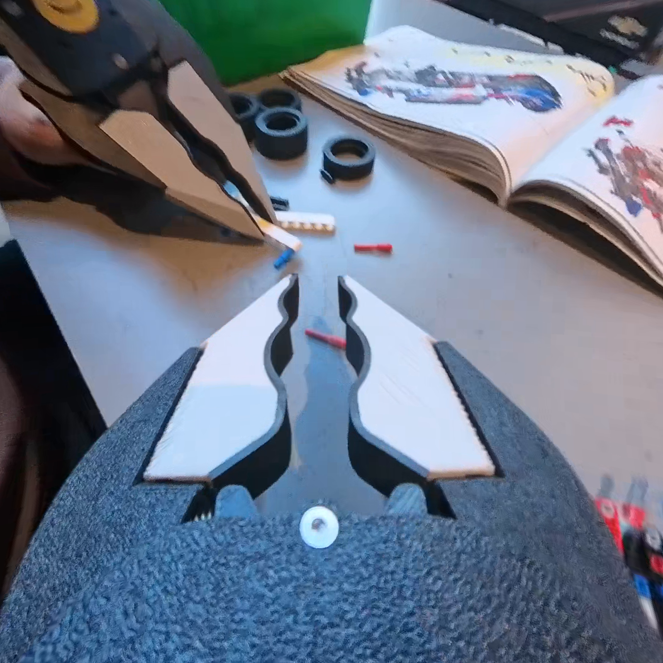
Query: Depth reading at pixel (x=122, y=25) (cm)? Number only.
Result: 16.0
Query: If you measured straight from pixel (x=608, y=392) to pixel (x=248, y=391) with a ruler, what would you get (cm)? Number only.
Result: 20.3
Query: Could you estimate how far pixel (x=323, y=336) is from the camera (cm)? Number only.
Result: 19.3
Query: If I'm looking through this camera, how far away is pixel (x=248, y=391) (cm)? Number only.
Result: 8.1
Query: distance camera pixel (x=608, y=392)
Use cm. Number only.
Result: 18.9
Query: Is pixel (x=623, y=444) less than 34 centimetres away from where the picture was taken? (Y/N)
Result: Y
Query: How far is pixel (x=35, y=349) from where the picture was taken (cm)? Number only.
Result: 30.2
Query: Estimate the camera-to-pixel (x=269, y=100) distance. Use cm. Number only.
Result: 30.2
